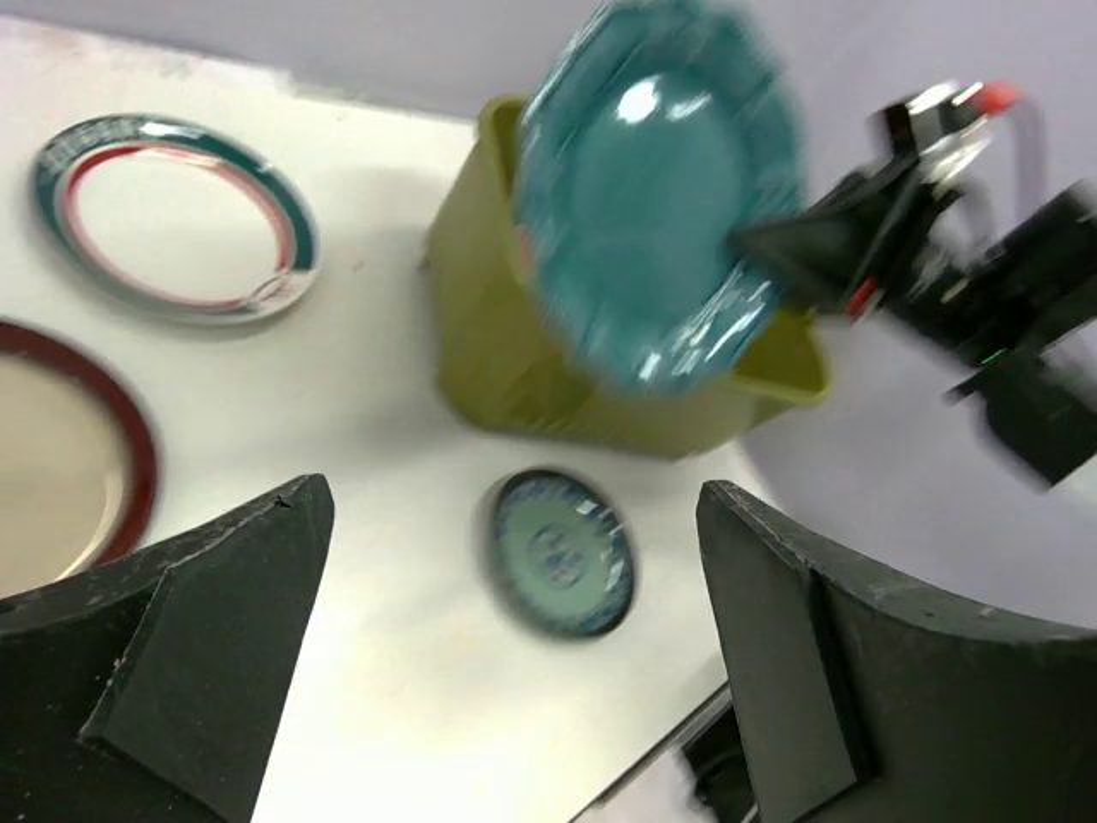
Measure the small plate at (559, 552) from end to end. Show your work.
Physical span ≈ 14.3 cm
Opposite edges: (562, 474), (562, 636)
Apparent span = 636 - 474 = 162 px
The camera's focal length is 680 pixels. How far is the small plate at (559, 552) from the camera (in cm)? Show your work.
Depth = focal length × physical span / apparent span = 680 × 14.3 / 162 = 60.0 cm
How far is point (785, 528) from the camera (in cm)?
10.9
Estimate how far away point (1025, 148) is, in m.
0.60
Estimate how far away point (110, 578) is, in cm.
8.8
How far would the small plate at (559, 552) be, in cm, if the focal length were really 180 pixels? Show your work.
Depth = focal length × physical span / apparent span = 180 × 14.3 / 162 = 15.9 cm
